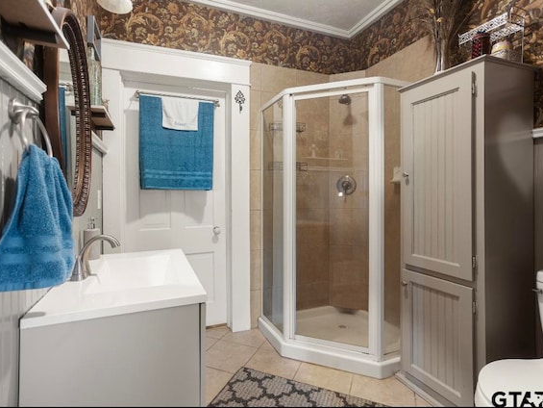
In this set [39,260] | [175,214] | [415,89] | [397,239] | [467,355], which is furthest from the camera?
[175,214]

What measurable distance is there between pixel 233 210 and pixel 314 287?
842mm

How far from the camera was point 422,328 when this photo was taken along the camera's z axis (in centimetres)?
166

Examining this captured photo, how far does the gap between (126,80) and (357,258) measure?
202 cm

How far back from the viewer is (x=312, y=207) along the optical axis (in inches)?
90.0

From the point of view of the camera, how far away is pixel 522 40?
5.21 feet

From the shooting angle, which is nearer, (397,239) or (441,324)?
(441,324)

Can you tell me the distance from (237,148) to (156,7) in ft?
3.65

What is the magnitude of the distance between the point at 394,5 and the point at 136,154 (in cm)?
217

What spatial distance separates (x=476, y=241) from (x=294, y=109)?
1355mm

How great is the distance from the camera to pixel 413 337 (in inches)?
66.9

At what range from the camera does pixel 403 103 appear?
5.76ft

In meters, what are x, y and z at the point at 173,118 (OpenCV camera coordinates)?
(-0.71, -0.61, 2.30)

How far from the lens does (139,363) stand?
469 mm

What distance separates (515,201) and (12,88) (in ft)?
6.09

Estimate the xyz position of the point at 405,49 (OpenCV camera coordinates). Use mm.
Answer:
(959, -1108, 2305)

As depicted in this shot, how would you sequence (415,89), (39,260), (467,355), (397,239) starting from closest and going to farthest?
(39,260)
(467,355)
(415,89)
(397,239)

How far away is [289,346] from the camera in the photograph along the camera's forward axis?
2.11 meters

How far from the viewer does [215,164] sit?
2.51 m

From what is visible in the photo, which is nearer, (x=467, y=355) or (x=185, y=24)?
(x=467, y=355)

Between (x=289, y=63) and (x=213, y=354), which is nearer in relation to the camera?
(x=213, y=354)

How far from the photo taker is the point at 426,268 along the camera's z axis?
1.64m

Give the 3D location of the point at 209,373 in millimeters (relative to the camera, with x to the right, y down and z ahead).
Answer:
(-279, 768, 1451)
